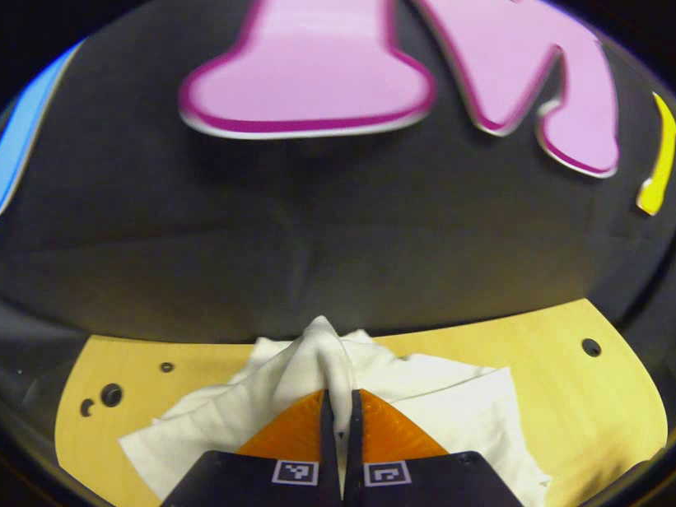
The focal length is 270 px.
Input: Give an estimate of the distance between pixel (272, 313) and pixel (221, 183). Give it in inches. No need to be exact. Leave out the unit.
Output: 7
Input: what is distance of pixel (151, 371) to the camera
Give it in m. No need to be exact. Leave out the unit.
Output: 0.30
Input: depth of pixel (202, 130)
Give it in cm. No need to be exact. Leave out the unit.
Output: 11
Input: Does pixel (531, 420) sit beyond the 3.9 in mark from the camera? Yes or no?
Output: Yes
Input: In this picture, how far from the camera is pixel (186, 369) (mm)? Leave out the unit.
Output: 316
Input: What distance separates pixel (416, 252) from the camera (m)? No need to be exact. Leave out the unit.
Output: 0.20
